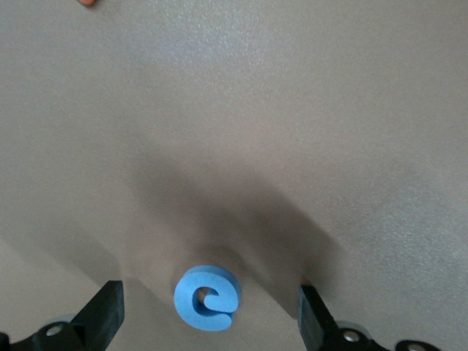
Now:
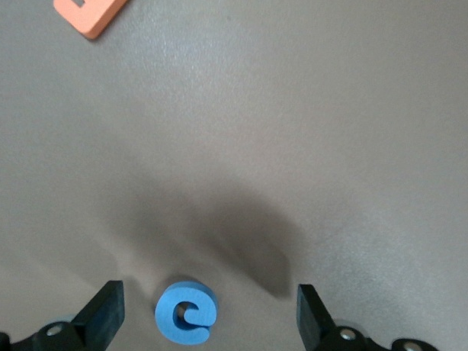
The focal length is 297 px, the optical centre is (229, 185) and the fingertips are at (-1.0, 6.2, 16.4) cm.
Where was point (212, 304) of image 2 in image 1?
[232, 290]
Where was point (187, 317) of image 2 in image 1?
[208, 303]
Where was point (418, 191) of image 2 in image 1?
out of view
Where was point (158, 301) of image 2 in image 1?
[176, 286]
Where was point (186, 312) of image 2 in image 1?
[206, 297]
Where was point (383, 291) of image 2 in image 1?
[434, 278]
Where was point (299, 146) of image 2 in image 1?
[328, 111]
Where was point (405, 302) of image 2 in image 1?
[461, 291]
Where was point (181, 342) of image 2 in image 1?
[202, 329]
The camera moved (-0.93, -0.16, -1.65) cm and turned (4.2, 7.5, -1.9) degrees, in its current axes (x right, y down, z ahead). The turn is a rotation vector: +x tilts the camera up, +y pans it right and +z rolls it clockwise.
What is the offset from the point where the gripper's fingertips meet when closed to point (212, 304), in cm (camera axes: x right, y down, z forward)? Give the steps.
In image 1: (232, 290)
Lens distortion: small
With the camera's turn undone = (232, 290) rotated by (-4.2, -7.5, 1.9) degrees = (188, 316)
Shift in x = 188 − 212 = -24 px
Pixels from centre = 188 − 229 = -41 px
Depth = (focal length × move right − pixels from centre × move ahead) ÷ shift = (297 × (-0.93) − (-41) × (-1.65)) ÷ (-24) = (-276.21 − 67.65) ÷ (-24) = -343.86 ÷ (-24) = 14.3 cm
Right of the camera = (x − centre x) × depth ÷ focal length = (212 − 229) × 14.3 ÷ 297 = -0.8 cm
Down from the camera = (y − centre y) × depth ÷ focal length = (304 − 185) × 14.3 ÷ 297 = 5.7 cm
From the fingertips = (right, down, depth) − fingertips = (-0.8, 5.7, 14.3) − (-1.0, 6.2, 16.4) = (0.2, -0.5, -2.1) cm
If I closed now, would that point be between the fingertips? yes
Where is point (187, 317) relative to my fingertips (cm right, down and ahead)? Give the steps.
In image 1: (208, 303)
Lens distortion: small
With the camera's turn undone = (208, 303) rotated by (-4.2, -7.5, 1.9) degrees = (162, 330)
Shift in x = 162 − 187 = -25 px
Pixels from centre = 162 − 229 = -67 px
Depth = (focal length × move right − pixels from centre × move ahead) ÷ shift = (297 × (-0.93) − (-67) × (-1.65)) ÷ (-25) = (-276.21 − 110.55) ÷ (-25) = -386.76 ÷ (-25) = 15.5 cm
Right of the camera = (x − centre x) × depth ÷ focal length = (187 − 229) × 15.5 ÷ 297 = -2.2 cm
Down from the camera = (y − centre y) × depth ÷ focal length = (317 − 185) × 15.5 ÷ 297 = 6.9 cm
From the fingertips = (right, down, depth) − fingertips = (-2.2, 6.9, 15.5) − (-1.0, 6.2, 16.4) = (-1.2, 0.7, -0.9) cm
If I closed now, would that point be between the fingertips? yes
